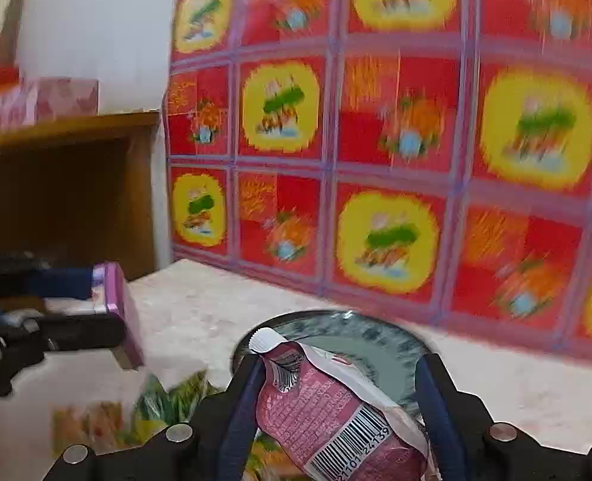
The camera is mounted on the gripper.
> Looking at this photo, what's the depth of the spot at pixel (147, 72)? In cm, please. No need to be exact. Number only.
55
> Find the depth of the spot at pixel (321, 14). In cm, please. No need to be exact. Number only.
37
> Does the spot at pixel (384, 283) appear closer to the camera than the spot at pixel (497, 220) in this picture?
no
